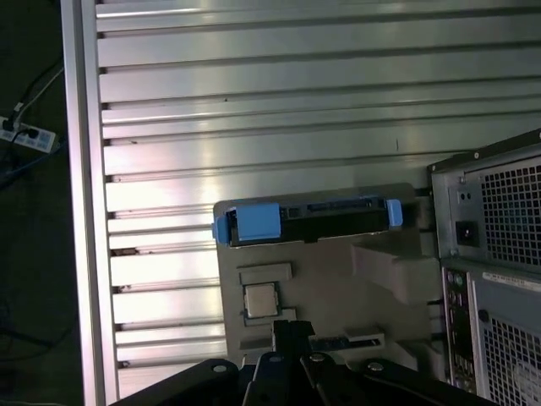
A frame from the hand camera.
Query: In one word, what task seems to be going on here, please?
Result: Assembly
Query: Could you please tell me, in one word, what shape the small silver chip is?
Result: Square
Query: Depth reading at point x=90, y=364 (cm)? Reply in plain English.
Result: The camera is 35.2 cm from point x=90, y=364.
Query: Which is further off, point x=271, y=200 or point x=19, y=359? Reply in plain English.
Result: The farther one is point x=19, y=359.
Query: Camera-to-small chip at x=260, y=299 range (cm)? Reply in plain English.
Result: Its depth is about 34.4 cm.
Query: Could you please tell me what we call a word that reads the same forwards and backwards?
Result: A palindrome
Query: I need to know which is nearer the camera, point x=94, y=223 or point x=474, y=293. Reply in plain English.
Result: Point x=474, y=293 is nearer the lens.
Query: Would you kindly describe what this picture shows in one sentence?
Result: A dark gripper reaches over a grey fixture holding computer parts, including a silver chip and a long black part with blue ends, on a ridged metal table beside an open computer case.
